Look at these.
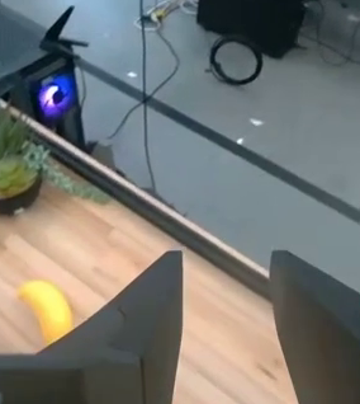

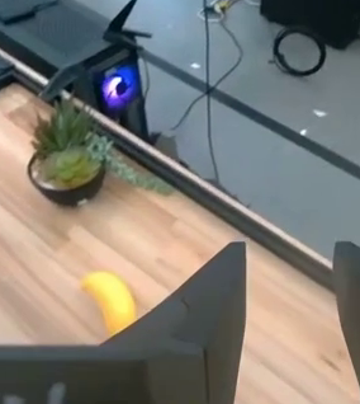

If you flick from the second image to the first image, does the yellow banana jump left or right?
left
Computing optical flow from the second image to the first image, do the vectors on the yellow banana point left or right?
left
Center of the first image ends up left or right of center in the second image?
right
